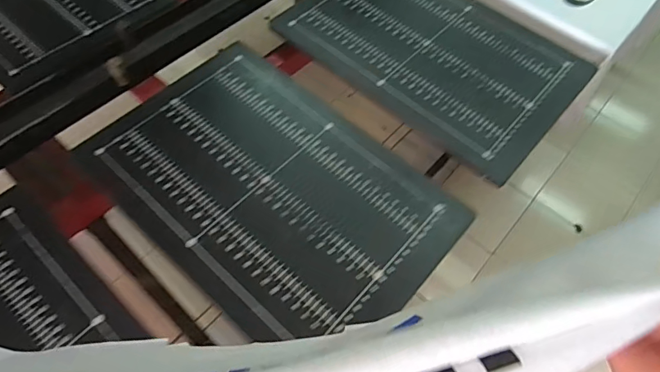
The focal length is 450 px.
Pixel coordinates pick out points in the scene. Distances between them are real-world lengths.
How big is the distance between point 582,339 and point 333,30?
35.41 inches

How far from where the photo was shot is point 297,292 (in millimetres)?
677

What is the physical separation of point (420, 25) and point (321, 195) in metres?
0.503

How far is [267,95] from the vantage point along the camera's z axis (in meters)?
0.881

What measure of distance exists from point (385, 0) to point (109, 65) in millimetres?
623

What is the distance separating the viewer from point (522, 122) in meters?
0.868

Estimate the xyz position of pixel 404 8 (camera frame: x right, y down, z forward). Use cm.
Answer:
(17.5, -41.7, 104.2)

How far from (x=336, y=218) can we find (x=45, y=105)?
57.6 centimetres

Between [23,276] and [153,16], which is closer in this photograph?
[23,276]

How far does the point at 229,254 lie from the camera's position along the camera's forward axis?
2.332ft

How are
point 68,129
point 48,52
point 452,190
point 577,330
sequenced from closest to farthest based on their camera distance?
point 577,330 → point 68,129 → point 48,52 → point 452,190

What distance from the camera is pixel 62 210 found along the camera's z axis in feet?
2.763

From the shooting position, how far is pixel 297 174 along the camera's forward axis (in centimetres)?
79.0

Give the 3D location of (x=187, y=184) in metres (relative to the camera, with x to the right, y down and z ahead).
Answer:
(-0.246, -0.002, 0.777)

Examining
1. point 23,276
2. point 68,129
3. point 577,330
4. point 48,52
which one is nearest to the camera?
point 577,330

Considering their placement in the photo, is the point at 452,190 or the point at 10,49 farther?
the point at 452,190

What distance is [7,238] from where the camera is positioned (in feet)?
2.383

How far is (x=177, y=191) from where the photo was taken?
769 mm

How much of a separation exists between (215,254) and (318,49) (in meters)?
0.485

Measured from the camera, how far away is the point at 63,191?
854 mm

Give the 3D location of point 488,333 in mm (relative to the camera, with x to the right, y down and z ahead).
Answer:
(76, 71, 213)

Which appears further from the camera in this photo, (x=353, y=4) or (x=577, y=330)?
(x=353, y=4)

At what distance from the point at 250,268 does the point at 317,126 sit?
0.981 feet
